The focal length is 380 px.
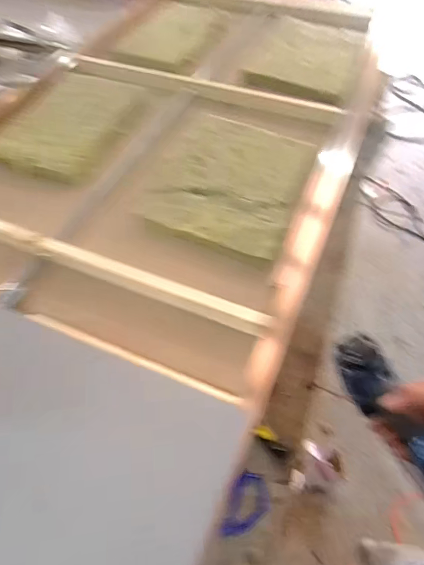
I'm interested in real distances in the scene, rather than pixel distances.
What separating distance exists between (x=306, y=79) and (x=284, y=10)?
2.124 ft

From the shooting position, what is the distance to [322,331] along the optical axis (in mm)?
809

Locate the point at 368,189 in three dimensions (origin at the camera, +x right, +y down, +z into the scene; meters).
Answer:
(1.053, -0.626, 2.536)

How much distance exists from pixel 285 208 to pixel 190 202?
215 mm

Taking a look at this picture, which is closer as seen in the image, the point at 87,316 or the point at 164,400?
the point at 164,400

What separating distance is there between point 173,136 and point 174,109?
0.471 ft

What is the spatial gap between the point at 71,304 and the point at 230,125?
66.4 cm

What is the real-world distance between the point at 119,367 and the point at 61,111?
0.859 meters

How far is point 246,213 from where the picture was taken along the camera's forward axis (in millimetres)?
838

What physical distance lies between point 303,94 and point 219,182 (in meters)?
0.488

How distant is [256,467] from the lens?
634 millimetres

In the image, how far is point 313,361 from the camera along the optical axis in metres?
0.801

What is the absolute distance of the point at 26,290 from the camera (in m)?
0.770

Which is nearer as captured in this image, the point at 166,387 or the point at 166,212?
the point at 166,387

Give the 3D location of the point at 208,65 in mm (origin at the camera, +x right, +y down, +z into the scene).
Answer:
(-13, -758, 1323)

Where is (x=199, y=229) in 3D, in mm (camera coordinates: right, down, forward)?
(-27, -115, 829)

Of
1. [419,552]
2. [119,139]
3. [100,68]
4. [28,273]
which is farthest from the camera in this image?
[100,68]

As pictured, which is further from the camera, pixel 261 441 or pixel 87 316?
pixel 87 316

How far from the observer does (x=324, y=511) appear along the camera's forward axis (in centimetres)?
131.0

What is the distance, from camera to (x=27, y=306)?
2.503 ft

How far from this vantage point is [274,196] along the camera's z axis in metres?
0.875

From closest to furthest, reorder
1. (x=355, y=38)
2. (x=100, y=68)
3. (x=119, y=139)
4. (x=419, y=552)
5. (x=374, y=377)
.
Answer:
(x=374, y=377)
(x=419, y=552)
(x=119, y=139)
(x=100, y=68)
(x=355, y=38)

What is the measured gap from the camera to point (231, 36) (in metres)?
1.441
